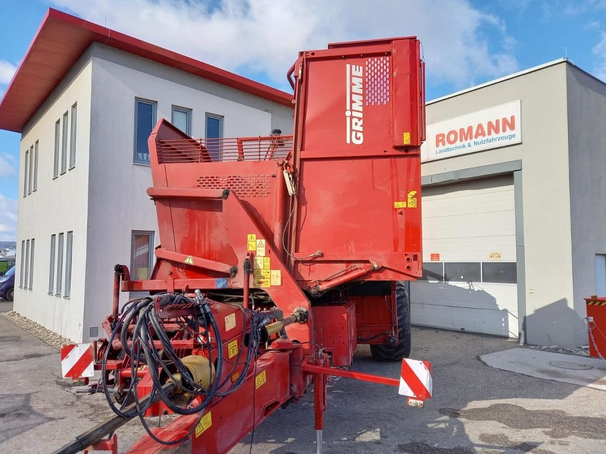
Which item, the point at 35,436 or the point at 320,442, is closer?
the point at 320,442

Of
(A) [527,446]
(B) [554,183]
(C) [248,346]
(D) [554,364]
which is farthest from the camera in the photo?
(B) [554,183]

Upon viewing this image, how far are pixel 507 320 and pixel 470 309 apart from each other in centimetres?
97

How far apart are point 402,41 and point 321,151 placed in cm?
155

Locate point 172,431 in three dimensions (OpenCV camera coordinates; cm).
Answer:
(-74, 117, 263)

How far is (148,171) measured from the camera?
10511 mm

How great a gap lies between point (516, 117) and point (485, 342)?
16.9 ft

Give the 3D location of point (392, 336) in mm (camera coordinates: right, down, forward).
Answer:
(1364, 1667, 7002)

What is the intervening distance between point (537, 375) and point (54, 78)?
12613mm

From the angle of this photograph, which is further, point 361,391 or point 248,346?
point 361,391

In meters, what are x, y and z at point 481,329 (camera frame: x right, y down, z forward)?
(4.33, 2.47, 11.09)

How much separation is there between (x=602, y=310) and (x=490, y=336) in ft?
11.6

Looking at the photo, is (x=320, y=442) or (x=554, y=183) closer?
(x=320, y=442)

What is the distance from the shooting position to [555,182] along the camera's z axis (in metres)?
9.82

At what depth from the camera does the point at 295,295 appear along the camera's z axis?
16.5 ft

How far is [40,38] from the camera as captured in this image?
970cm

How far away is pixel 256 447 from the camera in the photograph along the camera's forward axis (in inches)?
174

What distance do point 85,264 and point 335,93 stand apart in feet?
21.8

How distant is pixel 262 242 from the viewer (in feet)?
17.1

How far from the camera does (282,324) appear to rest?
394 cm

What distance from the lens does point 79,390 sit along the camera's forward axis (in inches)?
174

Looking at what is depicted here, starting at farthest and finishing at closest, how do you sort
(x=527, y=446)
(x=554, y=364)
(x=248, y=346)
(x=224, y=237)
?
1. (x=554, y=364)
2. (x=224, y=237)
3. (x=527, y=446)
4. (x=248, y=346)

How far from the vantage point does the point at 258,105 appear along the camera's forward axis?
1299 centimetres
